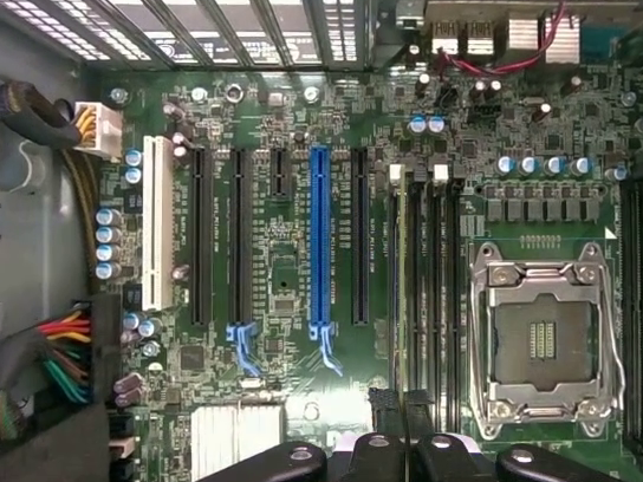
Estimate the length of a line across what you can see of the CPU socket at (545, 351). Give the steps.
Physical span ≈ 8.3 cm
Edge pixels: (544, 261), (547, 420)
Span in the image = √((547 − 544)² + (420 − 261)²) = 159 px
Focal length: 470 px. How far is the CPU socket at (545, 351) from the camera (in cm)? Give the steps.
Depth = focal length × physical span / span in the image = 470 × 8.3 / 159 = 24.5 cm
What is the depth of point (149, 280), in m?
0.228
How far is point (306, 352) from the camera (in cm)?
24.3
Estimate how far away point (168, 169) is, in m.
0.235
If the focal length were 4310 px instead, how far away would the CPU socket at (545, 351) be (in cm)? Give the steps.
Depth = focal length × physical span / span in the image = 4310 × 8.3 / 159 = 225.0 cm
